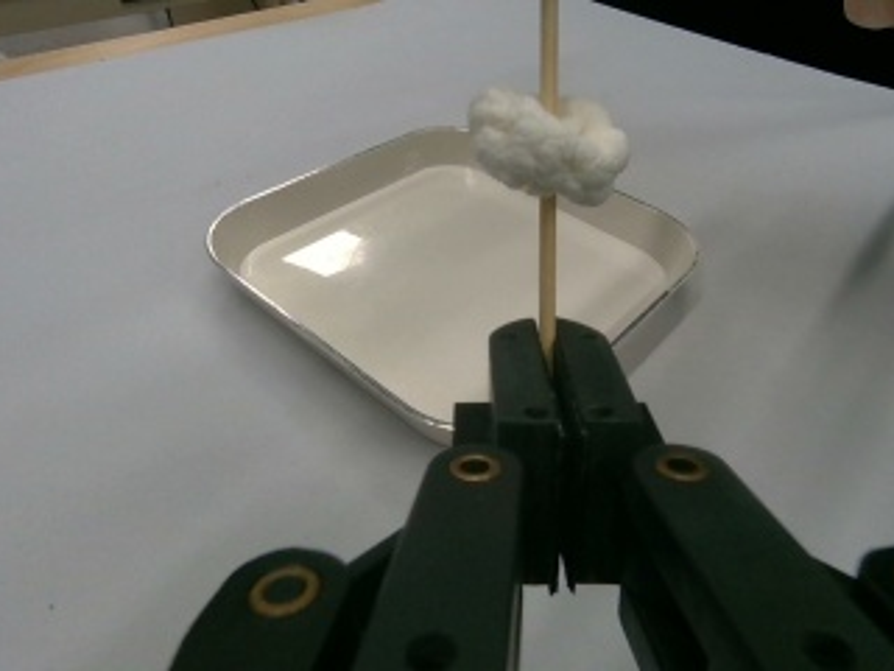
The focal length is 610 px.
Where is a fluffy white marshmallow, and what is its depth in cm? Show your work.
Position in the image: (548, 155)
Endpoints: (541, 195), (551, 115)
Size in pixels = sqrt((551 - 541)^2 + (195 - 115)^2) = 81 px
Real size ≈ 1.4 cm
Distance from the camera = focal length * real size / size in pixels = 610 * 1.4 / 81 = 10.5 cm
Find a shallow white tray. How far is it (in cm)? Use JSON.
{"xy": [378, 250], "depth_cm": 25.0}
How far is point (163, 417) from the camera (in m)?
0.184
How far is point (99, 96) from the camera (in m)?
0.341
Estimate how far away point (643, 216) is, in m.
0.260
